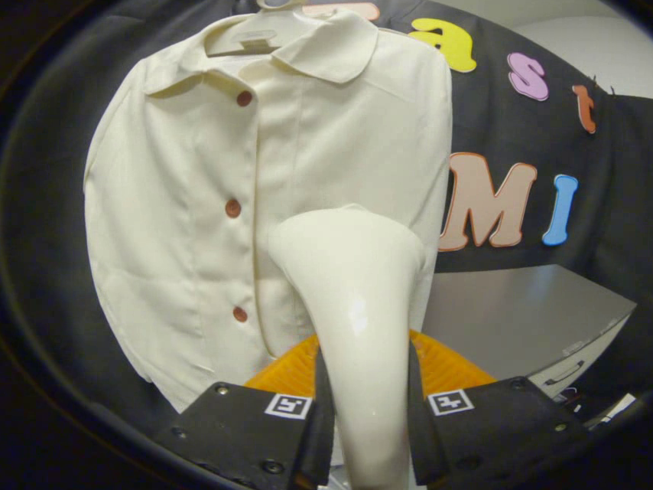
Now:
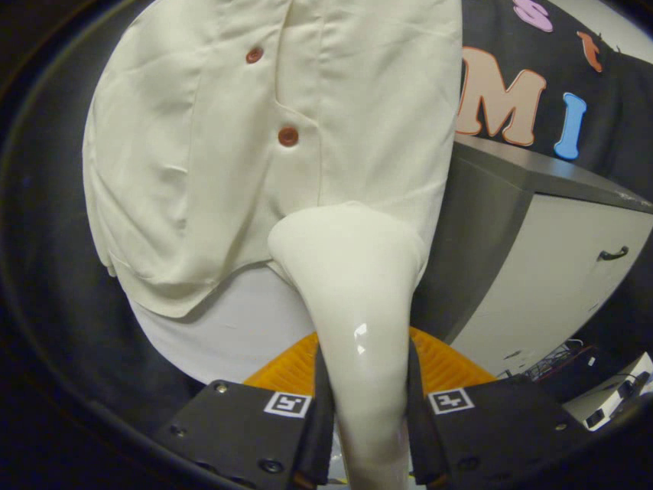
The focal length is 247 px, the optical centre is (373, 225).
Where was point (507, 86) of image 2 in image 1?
[496, 189]
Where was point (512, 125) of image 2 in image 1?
[500, 229]
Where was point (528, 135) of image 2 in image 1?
[516, 235]
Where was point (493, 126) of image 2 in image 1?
[480, 236]
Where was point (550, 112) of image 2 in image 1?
[540, 202]
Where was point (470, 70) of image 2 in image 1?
[459, 180]
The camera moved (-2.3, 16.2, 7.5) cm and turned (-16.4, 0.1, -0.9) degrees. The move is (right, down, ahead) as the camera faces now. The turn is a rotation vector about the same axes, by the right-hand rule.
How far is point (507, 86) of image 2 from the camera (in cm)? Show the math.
Same point in image 1: (496, 189)
Lens distortion: too large to triangulate
Estimated depth ≈ 50.8 cm
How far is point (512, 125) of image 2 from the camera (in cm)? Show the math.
Same point in image 1: (500, 229)
Lens distortion: too large to triangulate
Estimated depth ≈ 58.2 cm
